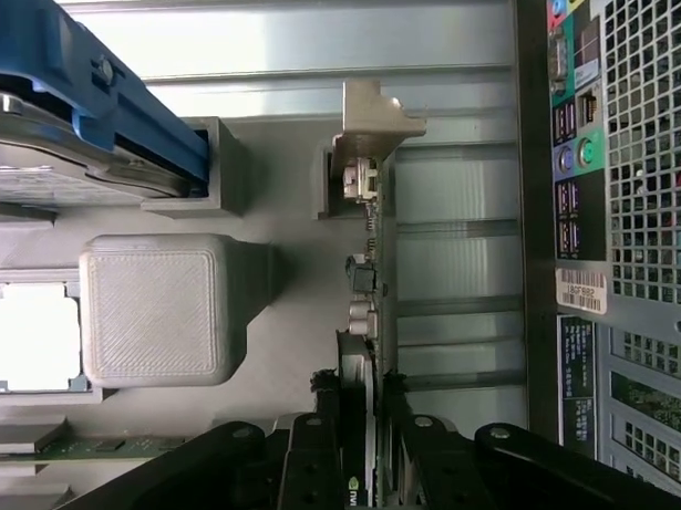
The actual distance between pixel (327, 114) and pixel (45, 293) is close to 15.9 cm.
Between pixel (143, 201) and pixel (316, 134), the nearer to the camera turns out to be pixel (143, 201).
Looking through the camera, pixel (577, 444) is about 21.2 cm away.
